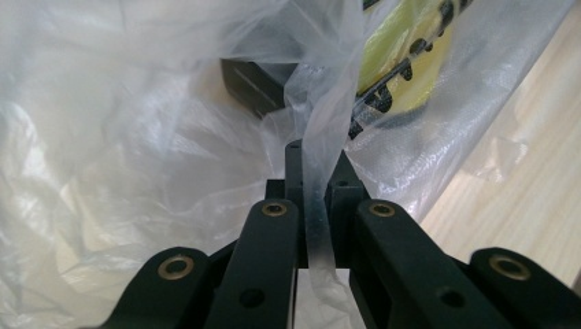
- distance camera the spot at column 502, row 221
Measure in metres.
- It's roughly 0.164 metres from the lens.
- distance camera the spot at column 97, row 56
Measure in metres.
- It's roughly 0.147 metres from the lens.
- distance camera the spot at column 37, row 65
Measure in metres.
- It's roughly 0.142 metres from the lens.
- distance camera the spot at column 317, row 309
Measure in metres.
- It's roughly 0.127 metres from the lens.
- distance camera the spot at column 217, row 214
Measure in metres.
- It's roughly 0.134 metres from the lens.
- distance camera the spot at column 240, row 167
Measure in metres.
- It's roughly 0.140 metres from the lens.
